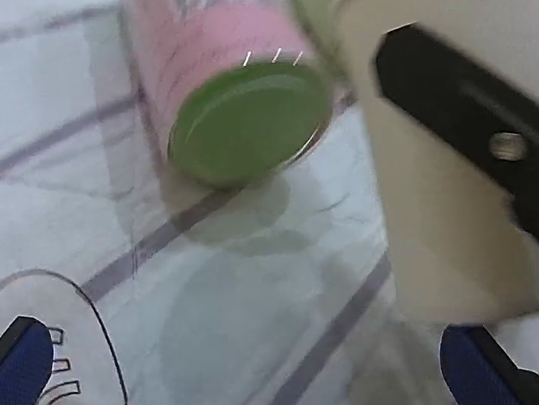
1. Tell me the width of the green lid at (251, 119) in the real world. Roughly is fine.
The green lid at (251, 119) is approximately 6 centimetres in width.
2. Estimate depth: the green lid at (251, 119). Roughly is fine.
The green lid at (251, 119) lies at roughly 16 centimetres from the camera.
